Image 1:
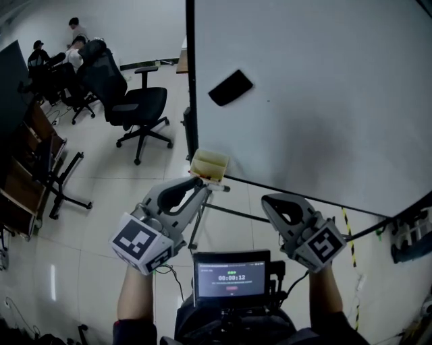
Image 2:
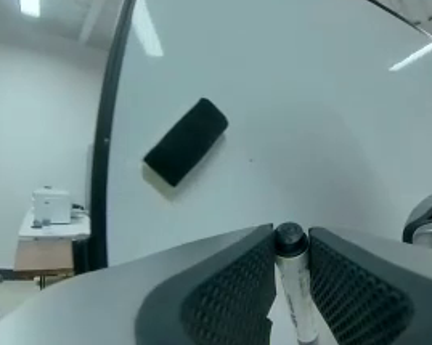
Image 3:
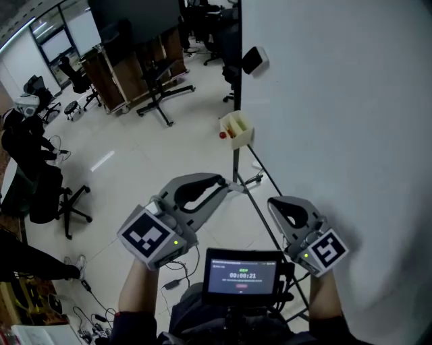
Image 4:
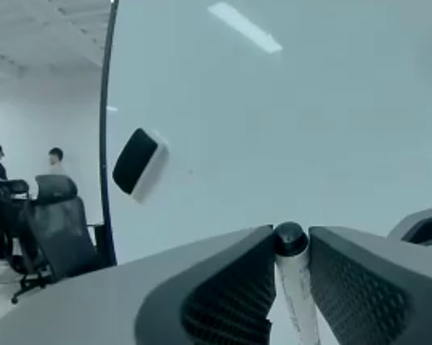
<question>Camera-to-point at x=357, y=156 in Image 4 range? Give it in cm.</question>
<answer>31.4 cm.</answer>
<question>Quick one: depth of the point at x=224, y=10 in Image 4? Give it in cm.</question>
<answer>38.9 cm.</answer>
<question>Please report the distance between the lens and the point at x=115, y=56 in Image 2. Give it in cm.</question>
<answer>31.1 cm.</answer>
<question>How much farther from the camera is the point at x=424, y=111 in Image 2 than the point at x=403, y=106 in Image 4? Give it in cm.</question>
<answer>27.1 cm.</answer>
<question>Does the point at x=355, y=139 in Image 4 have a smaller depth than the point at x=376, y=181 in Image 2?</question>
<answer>Yes.</answer>
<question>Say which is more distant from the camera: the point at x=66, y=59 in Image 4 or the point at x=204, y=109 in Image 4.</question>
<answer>The point at x=66, y=59 in Image 4.</answer>
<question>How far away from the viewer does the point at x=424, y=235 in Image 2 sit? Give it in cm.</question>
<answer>14.6 cm.</answer>
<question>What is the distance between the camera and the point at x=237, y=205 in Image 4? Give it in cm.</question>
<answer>39.6 cm.</answer>
